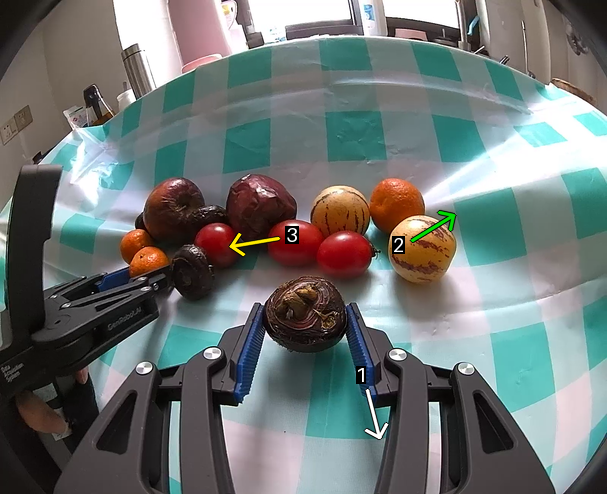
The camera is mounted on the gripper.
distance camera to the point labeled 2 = 16 centimeters
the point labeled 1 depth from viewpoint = 9 centimeters
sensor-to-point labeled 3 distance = 17 centimeters
